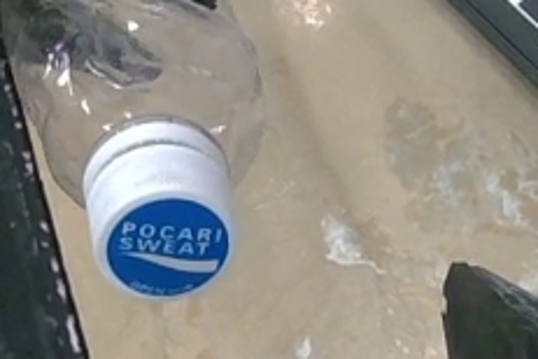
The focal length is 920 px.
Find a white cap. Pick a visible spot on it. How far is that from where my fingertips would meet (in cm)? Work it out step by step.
Where the fingertips would meet: at (191, 287), depth ≈ 14.9 cm
White cap: at (159, 192), depth ≈ 17.4 cm
Forward = object depth - fingertip depth = 17.4 - 14.9 = 2.5 cm
Right of the fingertips ≈ -0.6 cm
Down from the fingertips ≈ -1.5 cm
Distance = √(forward² + right² + down²) = √(2.5² + (-0.6)² + (-1.5)²) = 3.0 cm
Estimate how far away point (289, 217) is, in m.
0.400
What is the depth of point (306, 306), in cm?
39.0
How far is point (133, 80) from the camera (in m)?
0.205
